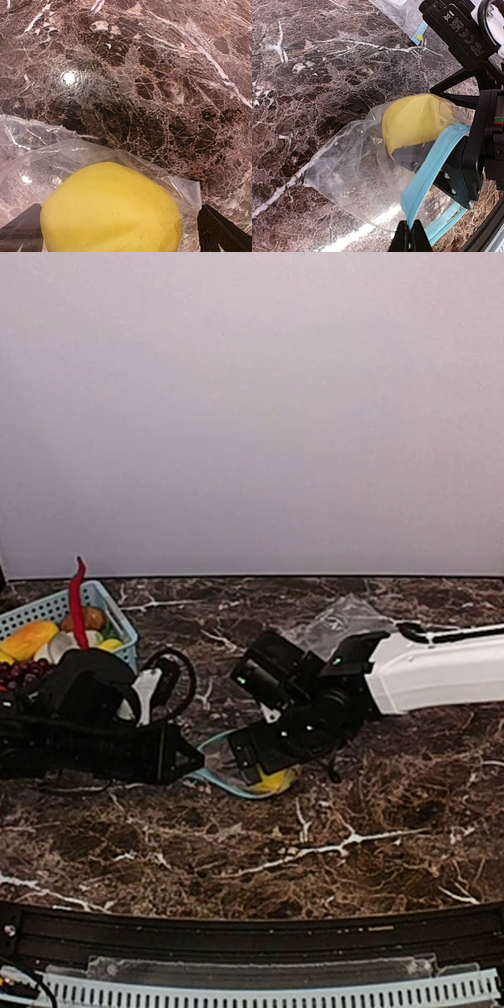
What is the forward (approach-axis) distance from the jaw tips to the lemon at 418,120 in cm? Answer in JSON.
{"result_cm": 8.6}
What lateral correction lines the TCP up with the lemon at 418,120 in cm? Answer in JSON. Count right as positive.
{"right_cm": 0.8}
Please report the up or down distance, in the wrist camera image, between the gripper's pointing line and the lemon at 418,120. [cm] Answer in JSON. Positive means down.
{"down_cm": -2.9}
